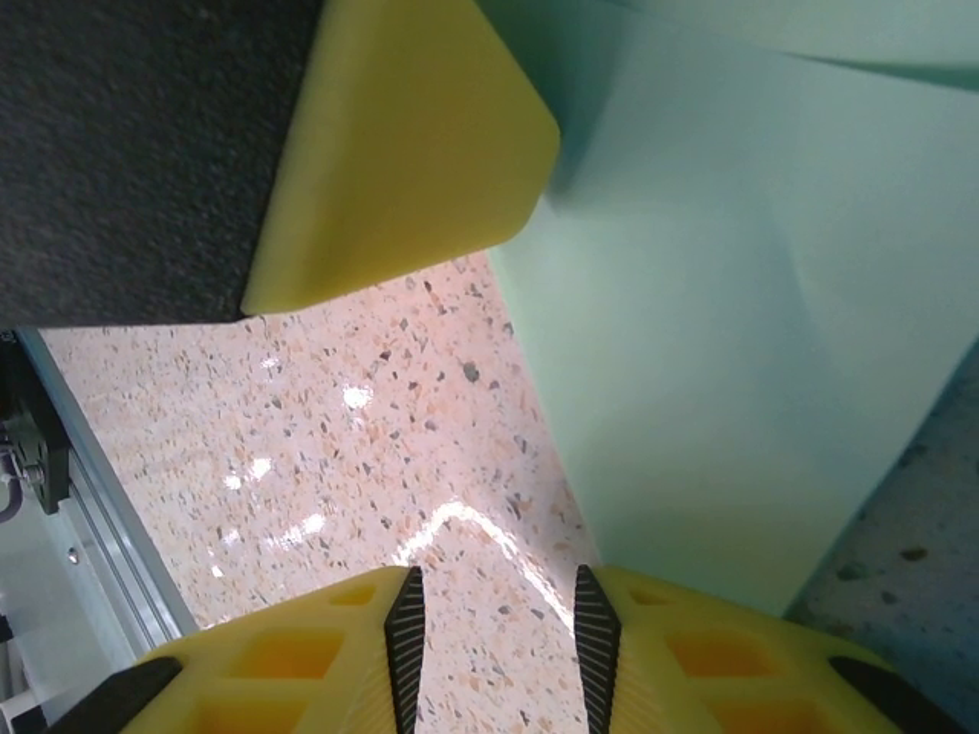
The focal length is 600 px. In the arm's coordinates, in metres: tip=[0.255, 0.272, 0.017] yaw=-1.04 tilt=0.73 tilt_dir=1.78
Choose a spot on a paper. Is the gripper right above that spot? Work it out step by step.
Paper: pixel (739, 279)
Where the gripper would land: (544, 563)
Offset right in the picture ≈ 0.029 m
Offset up in the picture ≈ 0.050 m
Picture right, in the arm's axes = (cos(yaw), sin(yaw)) = (cos(-1.04), sin(-1.04)) = (0.506, -0.862)
Picture up, in the arm's axes = (-sin(yaw), cos(yaw)) = (0.862, 0.506)
Move = offset right * picture right + offset up * picture up = 0.029 * (0.506, -0.862) + 0.050 * (0.862, 0.506) = (0.058, 0.000) m
Goal = tip + move = (0.255, 0.272) + (0.058, 0.000) = (0.313, 0.272) m
Length of the move = sqrt(0.058^2 + 0.000^2) = 0.058 m
Lined up (within 0.02 m)? 0.058 >= 0.02, so no
